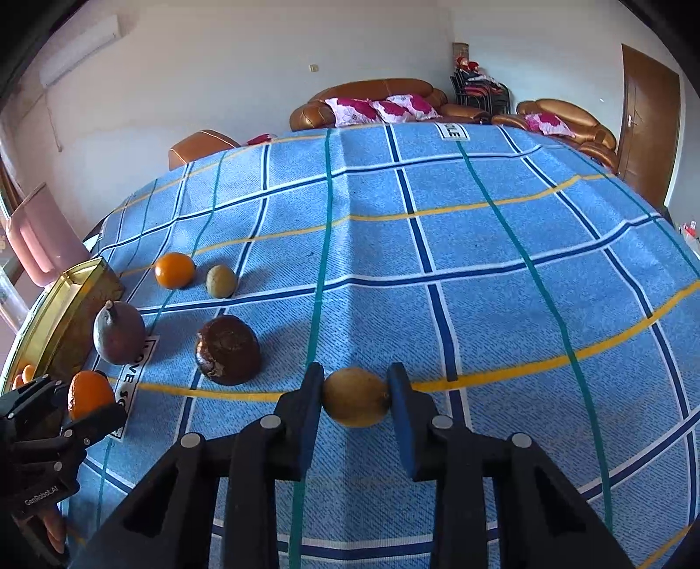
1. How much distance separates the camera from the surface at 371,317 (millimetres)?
Approximately 159 mm
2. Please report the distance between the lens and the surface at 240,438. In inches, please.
Approximately 2.6 in
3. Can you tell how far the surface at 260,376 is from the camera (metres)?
Approximately 0.144 m
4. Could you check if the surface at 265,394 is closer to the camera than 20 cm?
Yes
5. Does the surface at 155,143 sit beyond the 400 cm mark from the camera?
No
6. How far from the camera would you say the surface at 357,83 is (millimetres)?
Approximately 2097 mm
